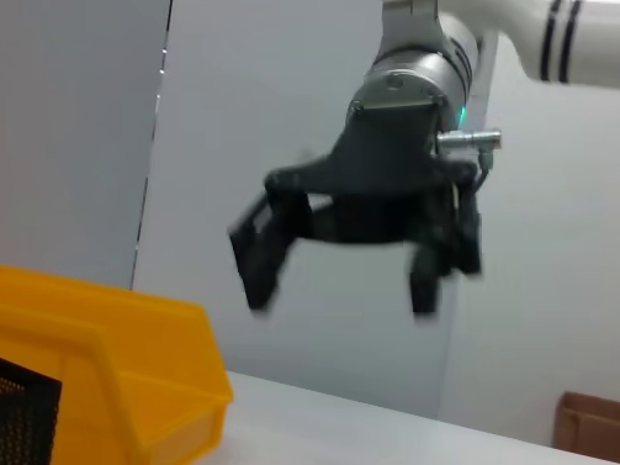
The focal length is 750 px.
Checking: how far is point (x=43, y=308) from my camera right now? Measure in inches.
22.7 inches
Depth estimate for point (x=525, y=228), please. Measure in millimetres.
2702 millimetres
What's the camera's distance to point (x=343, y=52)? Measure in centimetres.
91.7 centimetres
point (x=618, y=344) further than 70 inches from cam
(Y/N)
Y
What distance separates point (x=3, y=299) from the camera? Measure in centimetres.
58.5 centimetres
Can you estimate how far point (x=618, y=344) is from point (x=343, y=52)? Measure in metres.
2.158 metres
